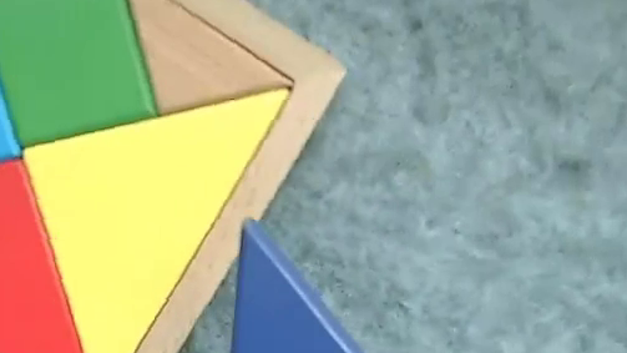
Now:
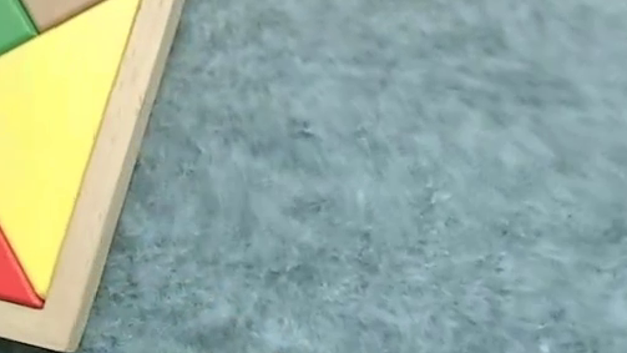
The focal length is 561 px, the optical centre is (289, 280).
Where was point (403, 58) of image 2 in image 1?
[530, 251]
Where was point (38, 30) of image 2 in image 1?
[158, 112]
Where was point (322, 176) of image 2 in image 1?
[403, 347]
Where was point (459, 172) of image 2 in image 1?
out of view
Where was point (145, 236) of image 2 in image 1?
[212, 352]
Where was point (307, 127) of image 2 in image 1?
[406, 293]
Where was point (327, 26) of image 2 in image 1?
[467, 191]
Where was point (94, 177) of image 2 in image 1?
[180, 295]
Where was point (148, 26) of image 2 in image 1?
[282, 145]
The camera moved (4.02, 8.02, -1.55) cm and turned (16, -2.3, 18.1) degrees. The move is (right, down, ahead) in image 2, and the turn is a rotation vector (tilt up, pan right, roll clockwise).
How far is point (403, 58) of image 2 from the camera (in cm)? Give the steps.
In image 1: (530, 251)
Lens distortion: small
Without the rotation = (530, 251) rotated by (-16, 2.3, -18.1) degrees = (562, 328)
Parallax in y = 328 − 58 = 270 px
Pixels from centre = 328 − 280 = 48 px
Depth = (focal length × move down − pixels from centre × move ahead) ÷ parallax = (561 × 8.02 − 48 × (-1.55)) ÷ 270 = (4499.22 − (-74.4)) ÷ 270 = 4573.62 ÷ 270 = 16.9 cm
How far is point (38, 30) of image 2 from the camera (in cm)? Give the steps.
In image 1: (158, 112)
Lens distortion: small
Without the rotation = (158, 112) rotated by (-16, 2.3, -18.1) degrees = (165, 315)
Parallax in y = 315 − 30 = 285 px
Pixels from centre = 315 − 280 = 35 px
Depth = (focal length × move down − pixels from centre × move ahead) ÷ parallax = (561 × 8.02 − 35 × (-1.55)) ÷ 285 = (4499.22 − (-54.25)) ÷ 285 = 4553.47 ÷ 285 = 16.0 cm
